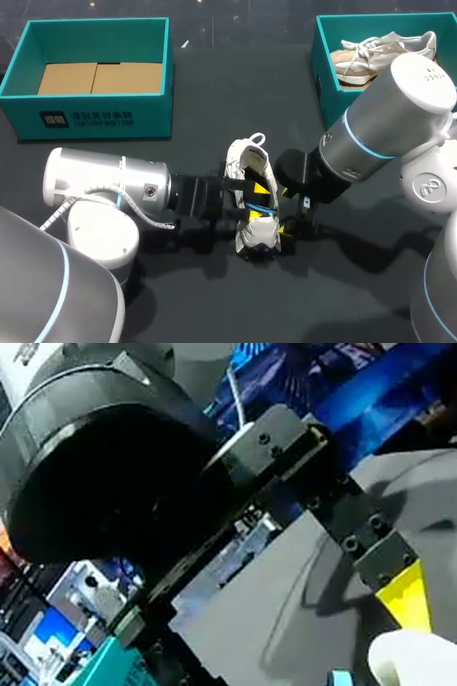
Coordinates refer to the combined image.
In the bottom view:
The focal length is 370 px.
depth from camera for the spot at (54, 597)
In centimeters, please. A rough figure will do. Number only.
623

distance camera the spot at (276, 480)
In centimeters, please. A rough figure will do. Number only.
14

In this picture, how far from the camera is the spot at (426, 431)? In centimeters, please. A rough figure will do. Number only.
289

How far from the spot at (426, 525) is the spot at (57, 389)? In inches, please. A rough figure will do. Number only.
15

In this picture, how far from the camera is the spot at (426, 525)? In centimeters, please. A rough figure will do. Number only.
37

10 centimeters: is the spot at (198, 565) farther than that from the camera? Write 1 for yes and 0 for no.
1

